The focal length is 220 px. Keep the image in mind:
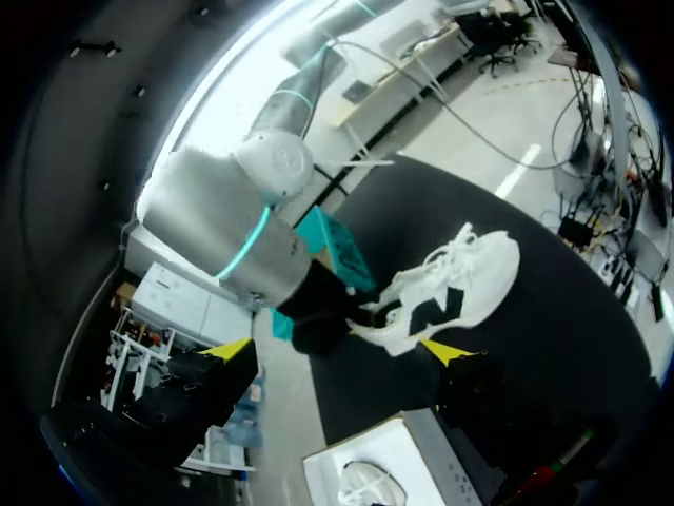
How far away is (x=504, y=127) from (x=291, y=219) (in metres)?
3.166

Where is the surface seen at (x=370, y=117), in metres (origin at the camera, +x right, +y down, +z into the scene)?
(0.477, -2.042, 2.735)

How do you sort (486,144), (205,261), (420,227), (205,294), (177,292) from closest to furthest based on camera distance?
(205,261) < (420,227) < (486,144) < (177,292) < (205,294)

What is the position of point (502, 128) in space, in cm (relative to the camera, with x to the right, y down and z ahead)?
(147.2, -116.0, 130.4)

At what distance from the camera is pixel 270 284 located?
20.9 cm

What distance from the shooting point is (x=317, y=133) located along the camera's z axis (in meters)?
2.697

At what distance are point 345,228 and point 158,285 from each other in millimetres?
2960

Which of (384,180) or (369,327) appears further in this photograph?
(384,180)

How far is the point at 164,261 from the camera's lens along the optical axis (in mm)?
2640

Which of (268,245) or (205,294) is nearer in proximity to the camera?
(268,245)

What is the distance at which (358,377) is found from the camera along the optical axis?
490 mm

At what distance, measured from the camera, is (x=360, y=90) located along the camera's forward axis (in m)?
2.239

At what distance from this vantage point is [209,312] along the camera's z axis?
274.4 centimetres

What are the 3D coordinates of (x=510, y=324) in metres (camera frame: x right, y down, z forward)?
(0.304, 0.115, 0.291)

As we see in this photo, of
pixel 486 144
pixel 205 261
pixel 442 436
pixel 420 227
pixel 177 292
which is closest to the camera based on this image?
pixel 205 261

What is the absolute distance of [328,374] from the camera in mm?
569

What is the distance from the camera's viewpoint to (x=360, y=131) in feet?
9.357

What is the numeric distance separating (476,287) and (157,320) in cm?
322.0

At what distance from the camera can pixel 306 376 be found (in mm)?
1756

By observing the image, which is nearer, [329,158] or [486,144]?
[486,144]

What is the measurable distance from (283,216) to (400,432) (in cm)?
338.5

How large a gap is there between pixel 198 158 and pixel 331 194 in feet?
10.865

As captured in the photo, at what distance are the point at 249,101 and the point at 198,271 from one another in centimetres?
260.0
